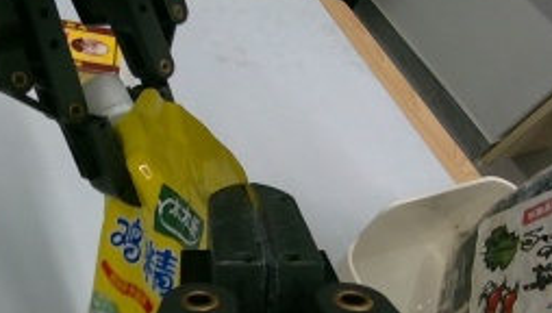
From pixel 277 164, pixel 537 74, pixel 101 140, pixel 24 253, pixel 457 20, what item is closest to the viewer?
pixel 101 140

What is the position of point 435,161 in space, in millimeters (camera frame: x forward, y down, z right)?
(508, 7, 159)

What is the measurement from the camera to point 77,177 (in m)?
0.343

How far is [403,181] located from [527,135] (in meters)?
1.238

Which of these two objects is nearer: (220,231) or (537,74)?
(220,231)

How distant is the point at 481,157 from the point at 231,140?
1339 mm

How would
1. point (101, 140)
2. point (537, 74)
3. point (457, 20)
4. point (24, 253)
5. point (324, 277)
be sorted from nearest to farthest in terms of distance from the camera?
point (324, 277) < point (101, 140) < point (24, 253) < point (537, 74) < point (457, 20)

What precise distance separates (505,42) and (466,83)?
16.4 cm

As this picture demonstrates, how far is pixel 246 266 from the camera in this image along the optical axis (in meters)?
0.079

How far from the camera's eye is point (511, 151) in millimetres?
1602

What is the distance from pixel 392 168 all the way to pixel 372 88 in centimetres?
11.2

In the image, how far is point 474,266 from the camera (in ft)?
1.082

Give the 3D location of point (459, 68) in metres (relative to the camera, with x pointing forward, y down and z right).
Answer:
(1.601, -0.271, 0.564)

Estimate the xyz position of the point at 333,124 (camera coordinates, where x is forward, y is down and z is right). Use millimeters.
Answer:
(489, -30, 55)

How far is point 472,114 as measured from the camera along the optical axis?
1.594 metres

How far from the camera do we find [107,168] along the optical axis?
6.82 inches

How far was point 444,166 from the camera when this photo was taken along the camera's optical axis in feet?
1.781

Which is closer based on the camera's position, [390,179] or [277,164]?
[277,164]

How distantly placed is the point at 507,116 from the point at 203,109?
1.301 meters

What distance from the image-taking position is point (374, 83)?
1.827 feet

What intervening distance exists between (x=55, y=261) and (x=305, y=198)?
212mm

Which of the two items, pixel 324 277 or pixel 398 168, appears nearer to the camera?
pixel 324 277

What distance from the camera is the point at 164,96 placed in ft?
0.648
